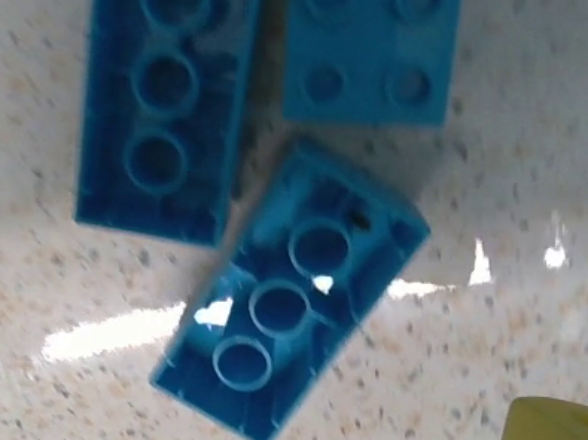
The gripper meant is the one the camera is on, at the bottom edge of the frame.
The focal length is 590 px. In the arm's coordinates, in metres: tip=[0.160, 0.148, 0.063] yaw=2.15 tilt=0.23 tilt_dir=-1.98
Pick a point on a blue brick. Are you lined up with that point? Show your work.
Blue brick: pixel (329, 237)
Going straight down, the gripper lands at: (266, 326)
Gap right in the image ≈ 0.014 m
Gap up in the image ≈ 0.020 m
Image right, in the arm's axes = (cos(yaw), sin(yaw)) = (cos(2.15), sin(2.15)) = (-0.547, 0.837)
Image up, in the arm's axes = (-sin(yaw), cos(yaw)) = (-0.837, -0.547)
Move = gap right · image right + gap up · image up = 0.014 · (-0.547, 0.837) + 0.020 · (-0.837, -0.547) = (-0.024, 0.001) m
Target = tip + move = (0.160, 0.148) + (-0.024, 0.001) = (0.136, 0.149) m
Length of the move = √((-0.024)² + 0.001²) = 0.024 m
Lined up (within 0.02 m)? 0.024 ≥ 0.02, so no
